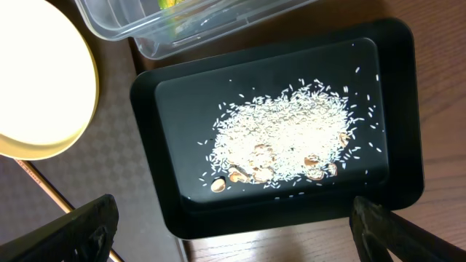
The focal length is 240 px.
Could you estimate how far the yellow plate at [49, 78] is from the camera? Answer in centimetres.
27.5 centimetres or so.
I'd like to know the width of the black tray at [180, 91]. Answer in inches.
Approximately 7.6 inches.
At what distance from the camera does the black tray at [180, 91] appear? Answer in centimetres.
Depth: 26.8 centimetres.
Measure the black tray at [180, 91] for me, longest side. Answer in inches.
Around 10.8 inches long.
